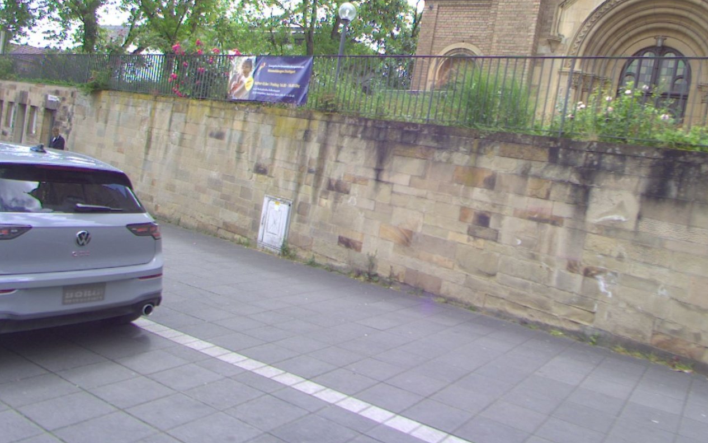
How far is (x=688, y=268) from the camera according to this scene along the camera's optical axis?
532 centimetres

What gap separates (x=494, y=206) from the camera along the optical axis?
691 cm

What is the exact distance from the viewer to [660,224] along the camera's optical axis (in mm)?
5525

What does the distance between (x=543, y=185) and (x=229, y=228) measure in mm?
6566

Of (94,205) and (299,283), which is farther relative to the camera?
(299,283)

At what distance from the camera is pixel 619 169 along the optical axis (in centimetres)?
585

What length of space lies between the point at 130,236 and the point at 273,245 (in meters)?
5.55

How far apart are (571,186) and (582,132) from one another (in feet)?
2.49

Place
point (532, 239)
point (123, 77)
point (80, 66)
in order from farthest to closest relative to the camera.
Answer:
point (80, 66), point (123, 77), point (532, 239)

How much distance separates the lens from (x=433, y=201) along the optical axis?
7579 mm

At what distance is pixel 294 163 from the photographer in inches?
382

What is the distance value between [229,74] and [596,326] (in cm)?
928

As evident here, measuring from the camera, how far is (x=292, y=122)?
9.82 m

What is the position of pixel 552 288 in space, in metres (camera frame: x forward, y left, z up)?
(6.34, -2.34, -0.76)

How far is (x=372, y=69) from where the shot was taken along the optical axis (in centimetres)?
884

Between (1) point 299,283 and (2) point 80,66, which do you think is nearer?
(1) point 299,283

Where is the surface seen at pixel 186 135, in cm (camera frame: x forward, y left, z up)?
(1222, 355, 178)

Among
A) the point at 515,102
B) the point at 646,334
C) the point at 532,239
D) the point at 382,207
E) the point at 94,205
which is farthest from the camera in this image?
the point at 382,207

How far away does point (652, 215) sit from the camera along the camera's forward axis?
18.3ft

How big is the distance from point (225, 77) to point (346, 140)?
4.90m

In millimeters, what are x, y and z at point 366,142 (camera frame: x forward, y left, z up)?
(8538, -206, 1175)

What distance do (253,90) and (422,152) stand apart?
455 cm

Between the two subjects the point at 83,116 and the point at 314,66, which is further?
the point at 83,116
